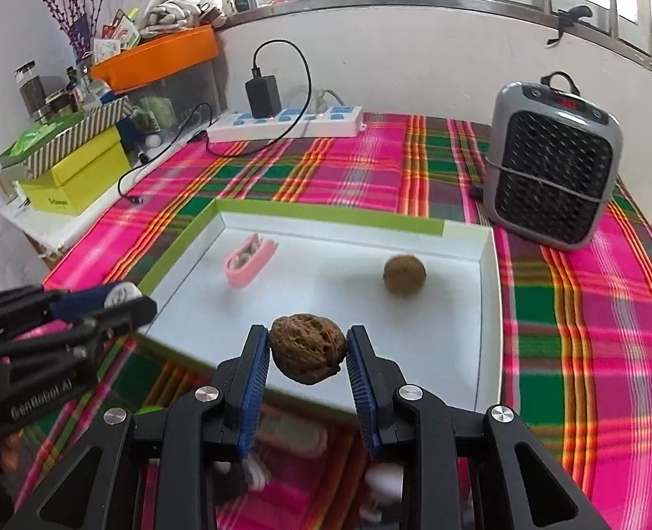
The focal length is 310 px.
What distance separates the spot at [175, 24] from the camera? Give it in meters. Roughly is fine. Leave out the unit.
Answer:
0.37
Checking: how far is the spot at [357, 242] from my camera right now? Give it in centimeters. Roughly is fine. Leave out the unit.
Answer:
25
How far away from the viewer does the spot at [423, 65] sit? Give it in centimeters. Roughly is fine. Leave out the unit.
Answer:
43
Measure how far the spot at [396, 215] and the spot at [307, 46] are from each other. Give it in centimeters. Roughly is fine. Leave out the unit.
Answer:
46
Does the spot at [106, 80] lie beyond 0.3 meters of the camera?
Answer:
Yes.
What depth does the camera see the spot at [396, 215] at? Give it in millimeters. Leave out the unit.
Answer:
222
